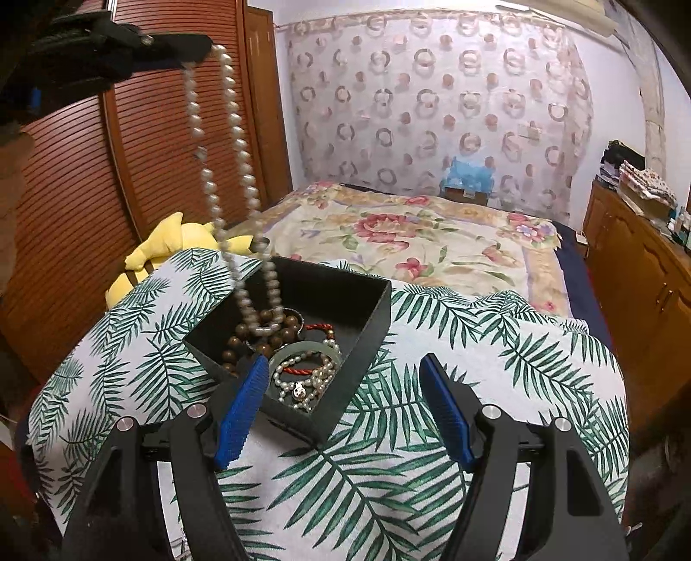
How far is it from the palm-leaf patterned cloth at (432, 345) over to the black box at (346, 298)? Give it in cm. Tell me briefly. Somewhere around 9.0 cm.
Find the depth of the palm-leaf patterned cloth at (432, 345). Give it in cm. Tell me briefly. It's about 22.9 cm away.
What is the distance between the camera and the black box at (346, 298)? Give it in cm. Tell me briefly. About 24.0 cm from the camera.
